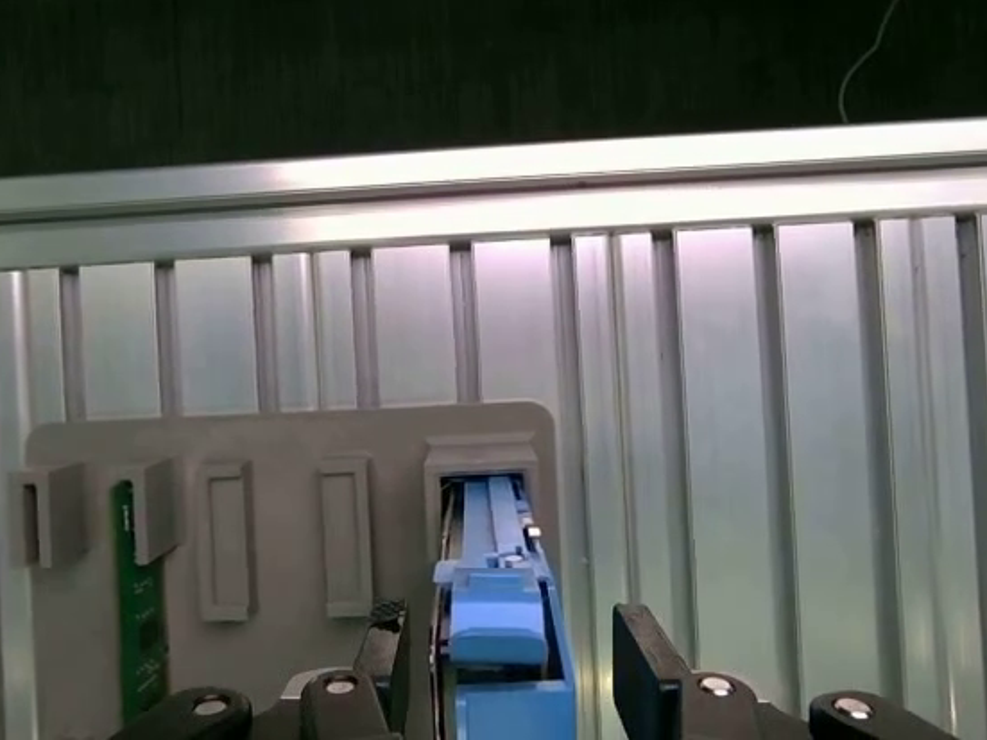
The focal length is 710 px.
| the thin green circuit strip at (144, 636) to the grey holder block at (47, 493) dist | 6.4 centimetres |
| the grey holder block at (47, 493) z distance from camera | 25.2 centimetres |
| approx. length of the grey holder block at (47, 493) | 3.6 centimetres |
